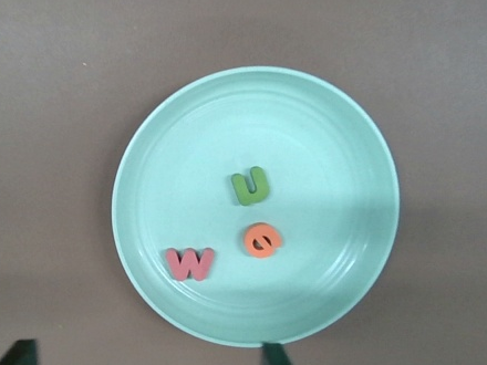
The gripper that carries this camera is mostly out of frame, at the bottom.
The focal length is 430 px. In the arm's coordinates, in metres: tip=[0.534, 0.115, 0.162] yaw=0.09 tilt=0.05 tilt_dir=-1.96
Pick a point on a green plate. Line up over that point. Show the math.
Green plate: at (280, 121)
Spot straight below the gripper: (168, 248)
Error right in the image ≈ 0.080 m
Error up in the image ≈ 0.092 m
Image right, in the arm's axes = (cos(yaw), sin(yaw)) = (cos(0.09), sin(0.09)) = (0.996, 0.090)
Image up, in the arm's axes = (-sin(yaw), cos(yaw)) = (-0.090, 0.996)
Move = error right × image right + error up × image up = 0.080 × (0.996, 0.090) + 0.092 × (-0.090, 0.996) = (0.071, 0.099) m
Goal = tip + move = (0.534, 0.115) + (0.071, 0.099) = (0.605, 0.214) m
Distance to move = √(0.071² + 0.099²) = 0.122 m
Already lined up (within 0.02 m)? 0.122 ≥ 0.02, so no
